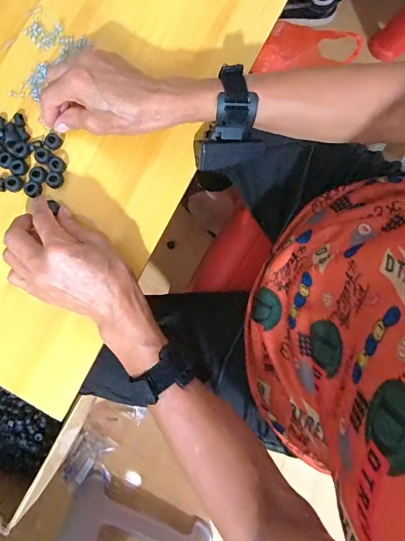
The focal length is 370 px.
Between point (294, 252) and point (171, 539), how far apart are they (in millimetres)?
624

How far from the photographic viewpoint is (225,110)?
29.9 centimetres

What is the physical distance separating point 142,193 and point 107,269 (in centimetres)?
9.9

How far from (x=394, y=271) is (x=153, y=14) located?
1.123 feet

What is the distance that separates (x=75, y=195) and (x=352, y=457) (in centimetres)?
30.5

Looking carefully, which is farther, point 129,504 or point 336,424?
point 129,504

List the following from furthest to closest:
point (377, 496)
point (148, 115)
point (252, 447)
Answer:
1. point (252, 447)
2. point (148, 115)
3. point (377, 496)

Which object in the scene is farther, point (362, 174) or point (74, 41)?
point (362, 174)

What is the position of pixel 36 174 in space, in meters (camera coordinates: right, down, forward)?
(-0.166, -0.098, 0.344)

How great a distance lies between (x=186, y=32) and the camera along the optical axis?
1.177 feet

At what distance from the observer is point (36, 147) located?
0.348 metres

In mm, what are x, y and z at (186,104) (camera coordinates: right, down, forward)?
(-15, -145, 297)

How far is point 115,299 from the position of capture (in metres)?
0.312

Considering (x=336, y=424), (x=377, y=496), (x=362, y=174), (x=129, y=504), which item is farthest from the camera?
(x=129, y=504)

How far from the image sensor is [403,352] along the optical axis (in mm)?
214

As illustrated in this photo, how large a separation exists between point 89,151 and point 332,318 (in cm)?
27.3

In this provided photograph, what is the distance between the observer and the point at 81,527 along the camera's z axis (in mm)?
708

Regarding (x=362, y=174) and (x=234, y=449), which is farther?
(x=362, y=174)

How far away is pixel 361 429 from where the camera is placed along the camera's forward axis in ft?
0.764

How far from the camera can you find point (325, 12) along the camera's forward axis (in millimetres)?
757

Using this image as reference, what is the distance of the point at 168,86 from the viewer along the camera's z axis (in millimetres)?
296

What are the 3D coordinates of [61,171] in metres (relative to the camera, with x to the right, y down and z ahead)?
(-0.142, -0.102, 0.348)

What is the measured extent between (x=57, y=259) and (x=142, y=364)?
0.368 feet
